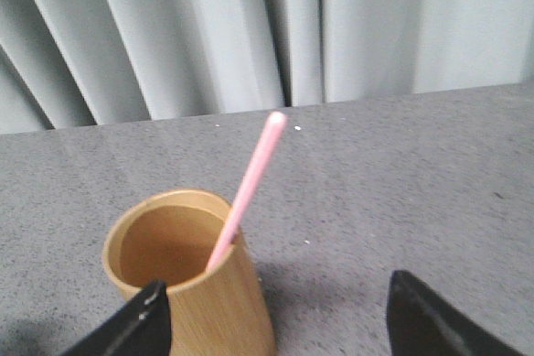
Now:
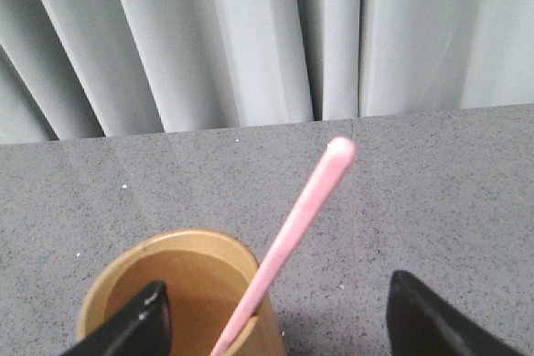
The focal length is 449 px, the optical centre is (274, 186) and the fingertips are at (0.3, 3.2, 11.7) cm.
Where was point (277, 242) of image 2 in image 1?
[243, 186]
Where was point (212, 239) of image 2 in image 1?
[200, 196]
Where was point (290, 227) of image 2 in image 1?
[251, 173]
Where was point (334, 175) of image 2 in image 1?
[277, 135]
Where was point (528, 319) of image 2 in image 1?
[453, 259]
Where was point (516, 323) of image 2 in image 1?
[442, 263]
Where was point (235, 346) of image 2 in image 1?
[220, 264]
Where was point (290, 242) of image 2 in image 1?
[254, 184]
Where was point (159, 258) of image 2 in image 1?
[158, 212]
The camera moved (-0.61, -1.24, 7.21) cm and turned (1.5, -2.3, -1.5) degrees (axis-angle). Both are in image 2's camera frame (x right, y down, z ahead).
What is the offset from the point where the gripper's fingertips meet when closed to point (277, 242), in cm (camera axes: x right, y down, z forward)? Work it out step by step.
Same point in image 1: (243, 186)
Lens distortion: small
Corrected for the turn = (243, 186) rotated by (-1.5, 2.3, 1.5) degrees = (261, 197)
Shift in y = 197 - 242 = -45 px
Pixels from centre = 197 - 186 = 11 px
Depth = (focal length * move down - pixels from centre * move ahead) / shift = (449 * (-1.24) - 11 * 7.21) / (-45) = (-556.76 - 79.31) / (-45) = -636.07 / (-45) = 14.1 cm
Right of the camera = (x - centre x) * depth / focal length = (277 - 274) * 14.1 / 449 = 0.1 cm
Down from the camera = (y - centre y) * depth / focal length = (242 - 186) * 14.1 / 449 = 1.8 cm
Offset = (right, down, depth) - fingertips = (0.1, 1.8, 14.1) - (0.3, 3.2, 11.7) = (-0.2, -1.4, 2.4) cm
Would closing now pinch that exact spot? no
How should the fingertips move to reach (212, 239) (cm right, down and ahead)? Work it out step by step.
Same point in image 1: (200, 196)
Lens distortion: small
Corrected for the turn = (200, 196) rotated by (-1.5, 2.3, 1.5) degrees = (218, 206)
Shift in y = 206 - 239 = -33 px
Pixels from centre = 206 - 186 = 20 px
Depth = (focal length * move down - pixels from centre * move ahead) / shift = (449 * (-1.24) - 20 * 7.21) / (-33) = (-556.76 - 144.2) / (-33) = -700.96 / (-33) = 21.2 cm
Right of the camera = (x - centre x) * depth / focal length = (212 - 274) * 21.2 / 449 = -2.9 cm
Down from the camera = (y - centre y) * depth / focal length = (239 - 186) * 21.2 / 449 = 2.5 cm
Offset = (right, down, depth) - fingertips = (-2.9, 2.5, 21.2) - (0.3, 3.2, 11.7) = (-3.2, -0.7, 9.5) cm
Would closing now pinch that exact spot? no
